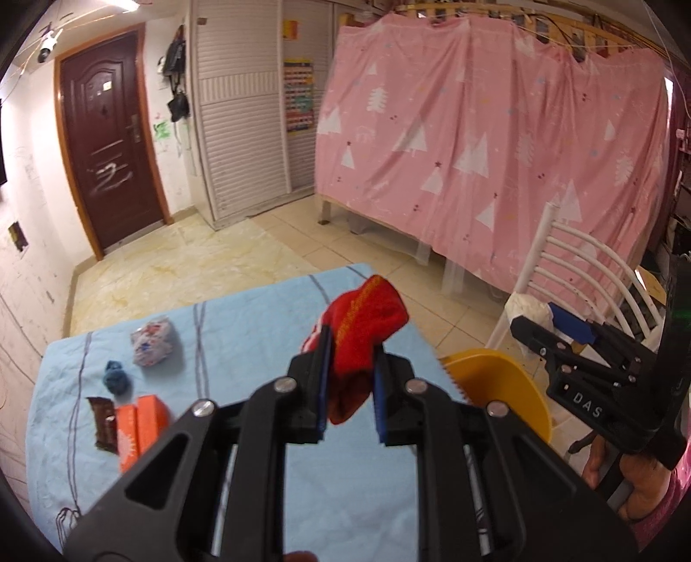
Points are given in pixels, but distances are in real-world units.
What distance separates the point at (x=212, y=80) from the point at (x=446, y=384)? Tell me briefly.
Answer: Somewhere around 83.8 inches.
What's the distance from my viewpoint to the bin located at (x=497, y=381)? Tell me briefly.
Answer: Somewhere near 15.7 inches.
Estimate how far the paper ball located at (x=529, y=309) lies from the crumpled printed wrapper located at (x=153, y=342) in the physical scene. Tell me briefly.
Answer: Roughly 13.9 inches.
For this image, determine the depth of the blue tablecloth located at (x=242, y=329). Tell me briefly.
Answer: Maybe 11.4 inches.
